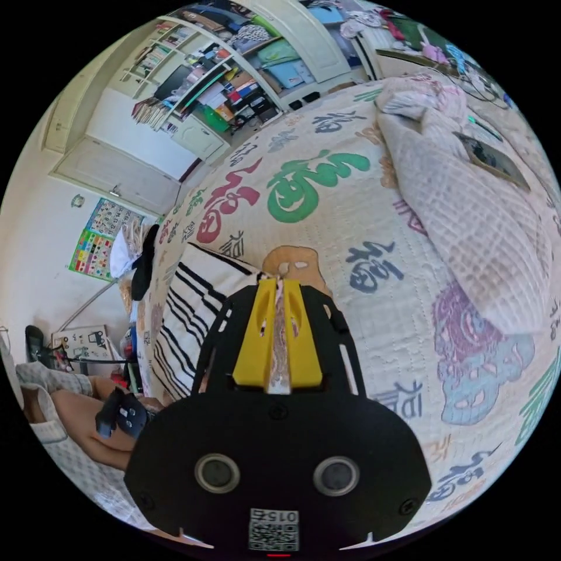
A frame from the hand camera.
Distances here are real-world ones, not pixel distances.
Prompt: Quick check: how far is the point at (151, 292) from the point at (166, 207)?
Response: 2.127 meters.

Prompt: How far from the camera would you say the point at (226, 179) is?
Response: 0.371 meters.

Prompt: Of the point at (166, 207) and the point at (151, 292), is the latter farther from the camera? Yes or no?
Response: No.

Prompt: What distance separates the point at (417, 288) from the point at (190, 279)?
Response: 0.334 meters.

